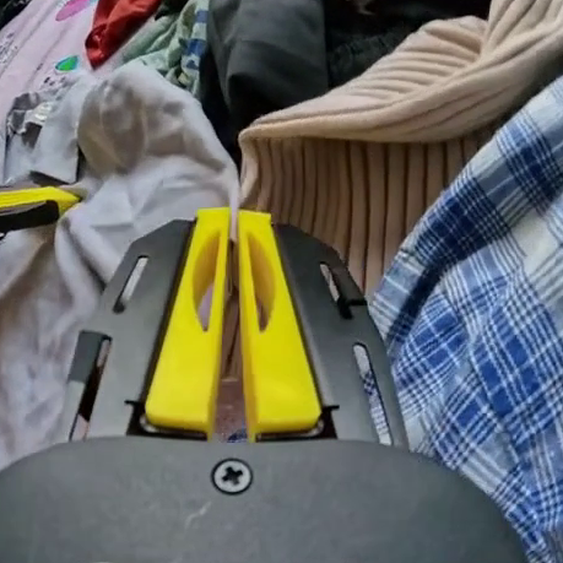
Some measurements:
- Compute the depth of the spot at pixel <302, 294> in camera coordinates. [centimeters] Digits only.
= 8.7
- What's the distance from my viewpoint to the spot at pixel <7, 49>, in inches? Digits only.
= 20.3
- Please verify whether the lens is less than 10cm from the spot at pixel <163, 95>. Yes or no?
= no
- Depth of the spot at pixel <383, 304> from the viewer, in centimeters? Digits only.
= 13.3
